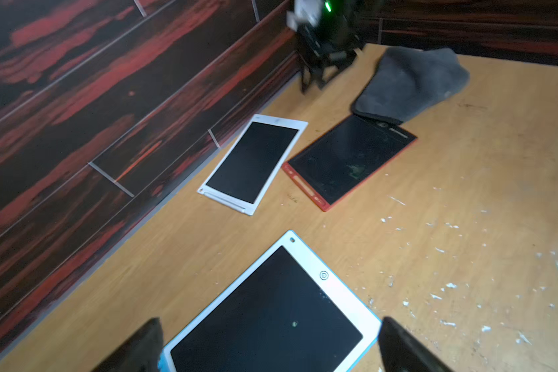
1. Find the distance between the white tablet at (251,162) and the camera.
around 500 mm
2. What's the real length of the red-framed tablet at (350,158), longest dimension?
around 216 mm
3. Between the white-and-blue framed tablet at (249,350) and the grey cloth at (412,83), which is at greater depth?
the grey cloth
